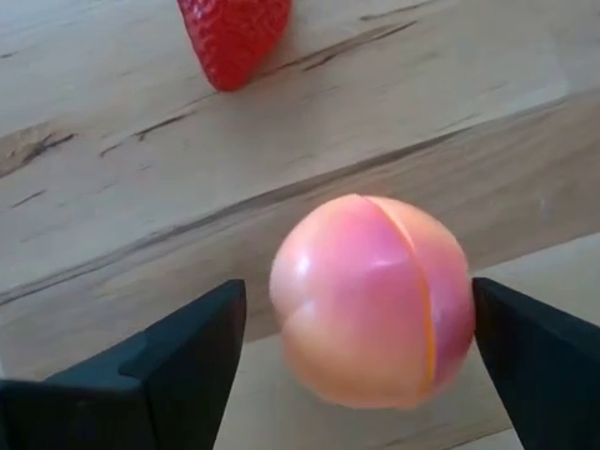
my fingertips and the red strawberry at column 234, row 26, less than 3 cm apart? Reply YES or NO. NO
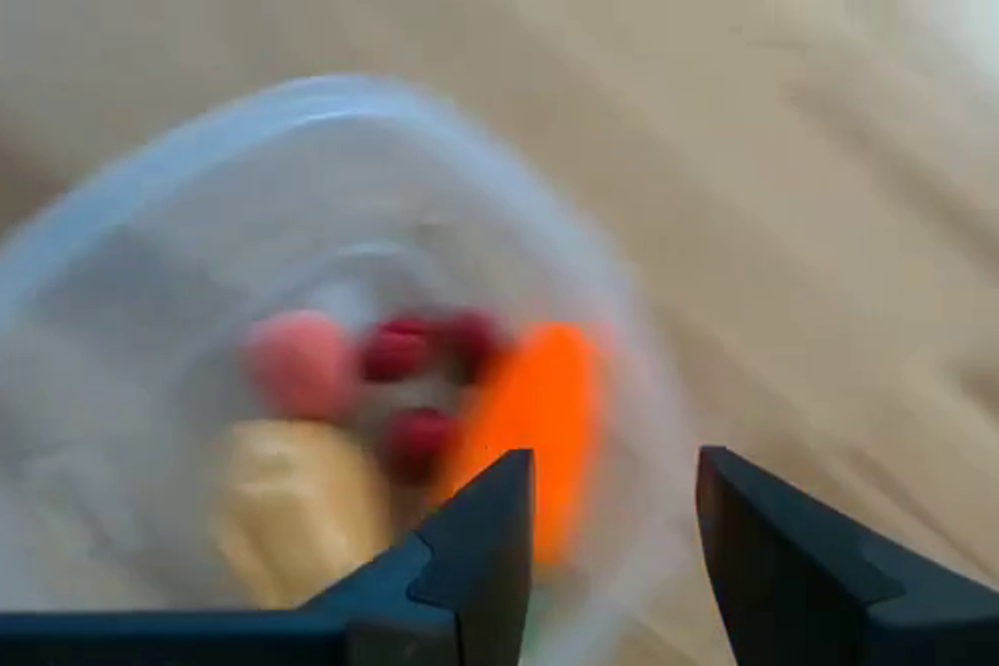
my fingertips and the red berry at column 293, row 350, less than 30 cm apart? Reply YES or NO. YES
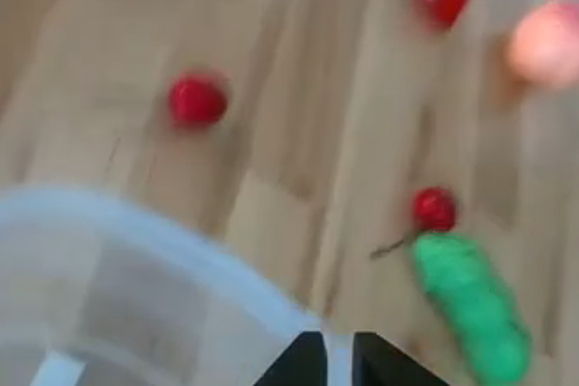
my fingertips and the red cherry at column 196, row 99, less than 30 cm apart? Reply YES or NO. YES
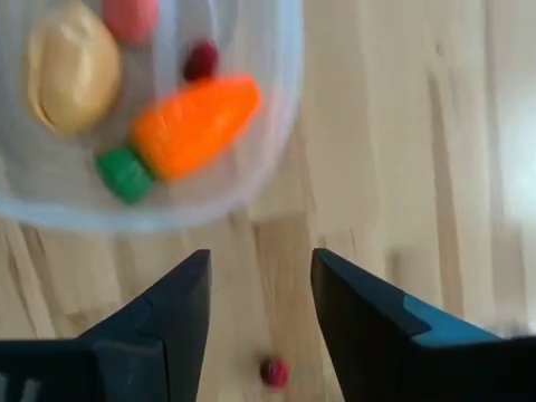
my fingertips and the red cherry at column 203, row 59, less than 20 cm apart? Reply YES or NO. YES
